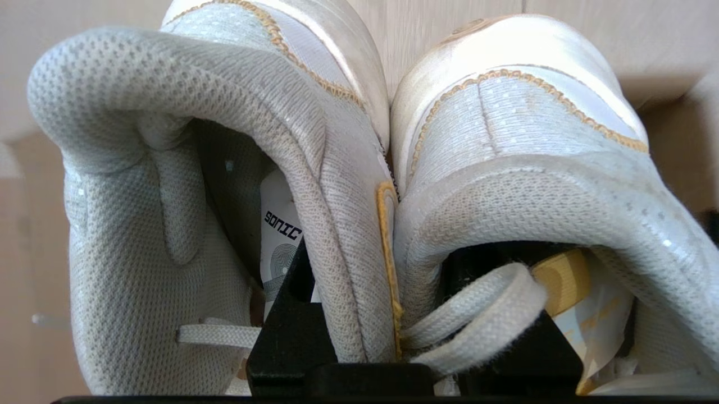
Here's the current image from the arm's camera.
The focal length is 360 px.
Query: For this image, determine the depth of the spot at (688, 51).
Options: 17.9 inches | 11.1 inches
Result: 11.1 inches
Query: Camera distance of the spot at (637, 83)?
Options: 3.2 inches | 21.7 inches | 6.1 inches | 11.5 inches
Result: 11.5 inches
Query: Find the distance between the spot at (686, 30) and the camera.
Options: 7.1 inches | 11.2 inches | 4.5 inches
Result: 11.2 inches
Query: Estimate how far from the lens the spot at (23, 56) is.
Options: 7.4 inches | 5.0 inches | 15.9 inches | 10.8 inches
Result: 15.9 inches
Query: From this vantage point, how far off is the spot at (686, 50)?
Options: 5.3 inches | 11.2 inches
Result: 11.2 inches
